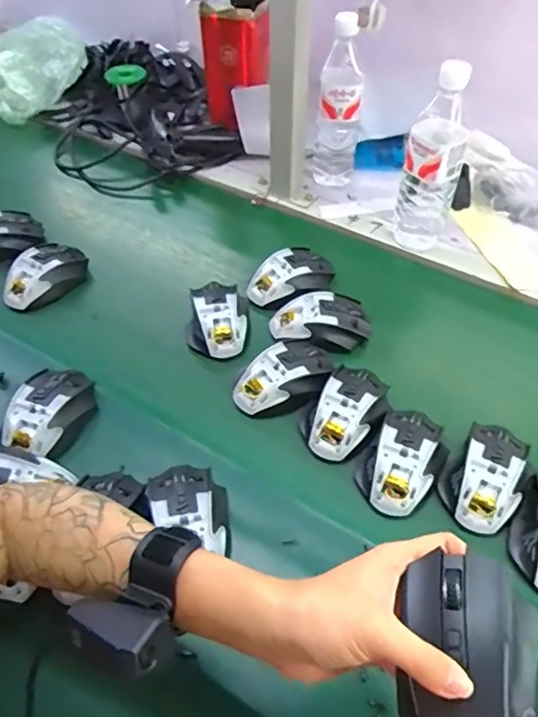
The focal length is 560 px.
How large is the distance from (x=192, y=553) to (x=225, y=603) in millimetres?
40

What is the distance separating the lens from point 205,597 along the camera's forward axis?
1.063 ft

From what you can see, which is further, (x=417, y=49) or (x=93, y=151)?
(x=93, y=151)

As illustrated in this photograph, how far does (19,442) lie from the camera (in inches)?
21.17

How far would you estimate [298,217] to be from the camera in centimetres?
84.9

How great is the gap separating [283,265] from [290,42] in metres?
0.27

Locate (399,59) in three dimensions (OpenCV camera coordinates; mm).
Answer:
(202, -460, 876)

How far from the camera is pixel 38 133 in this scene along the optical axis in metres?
1.04

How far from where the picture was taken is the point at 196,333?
0.68 meters

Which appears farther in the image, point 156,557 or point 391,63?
point 391,63

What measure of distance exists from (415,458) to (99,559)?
301mm

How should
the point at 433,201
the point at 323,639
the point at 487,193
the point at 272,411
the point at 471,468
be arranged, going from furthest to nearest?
the point at 487,193 > the point at 433,201 > the point at 272,411 > the point at 471,468 > the point at 323,639

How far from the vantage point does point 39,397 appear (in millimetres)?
558

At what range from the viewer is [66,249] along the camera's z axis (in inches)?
29.20

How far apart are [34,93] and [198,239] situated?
484 mm

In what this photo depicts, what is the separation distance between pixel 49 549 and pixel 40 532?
0.01 meters

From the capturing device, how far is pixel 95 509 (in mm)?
381

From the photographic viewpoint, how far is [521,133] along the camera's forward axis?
90.9cm

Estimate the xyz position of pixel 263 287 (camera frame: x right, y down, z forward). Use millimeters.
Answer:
(-6, -90, 715)

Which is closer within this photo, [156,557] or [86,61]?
[156,557]

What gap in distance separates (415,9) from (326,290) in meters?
0.47

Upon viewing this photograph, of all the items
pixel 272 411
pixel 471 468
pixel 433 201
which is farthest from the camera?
pixel 433 201

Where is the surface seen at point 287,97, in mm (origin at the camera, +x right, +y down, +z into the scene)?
(25, -345, 751)
